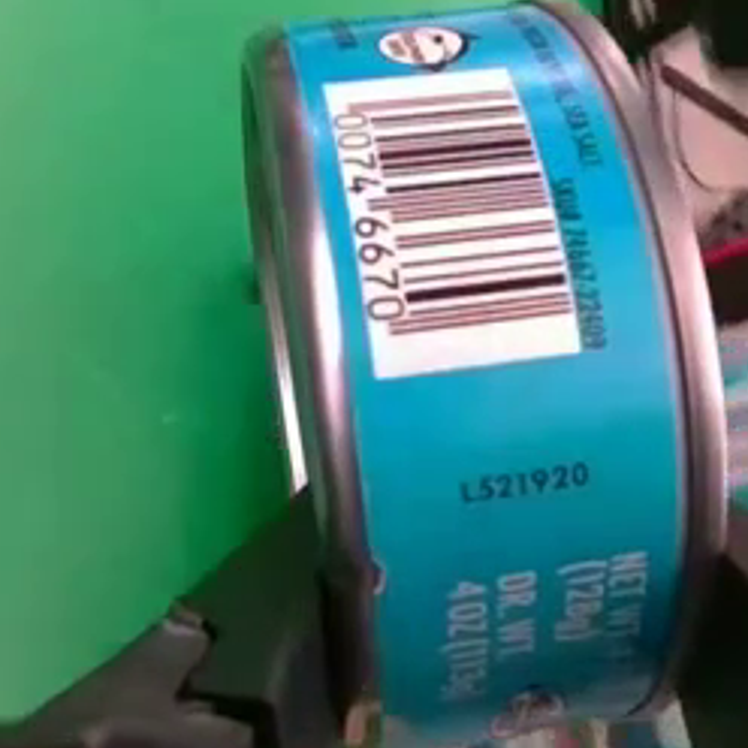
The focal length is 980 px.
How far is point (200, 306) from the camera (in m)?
0.320
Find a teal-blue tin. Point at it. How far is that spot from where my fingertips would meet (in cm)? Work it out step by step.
Where the fingertips would meet: at (502, 529), depth: about 10.9 cm
Teal-blue tin: at (487, 348), depth: about 8.0 cm
Ahead = object depth - fingertip depth = 8.0 - 10.9 = -2.9 cm
Right of the fingertips: about -0.4 cm
Down from the fingertips: about -2.0 cm
Total distance = sqrt(ahead^2 + right^2 + down^2) = sqrt((-2.9)^2 + (-0.4)^2 + (-2.0)^2) = 3.5 cm
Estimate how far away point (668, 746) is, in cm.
18.6
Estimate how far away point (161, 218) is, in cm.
31.9
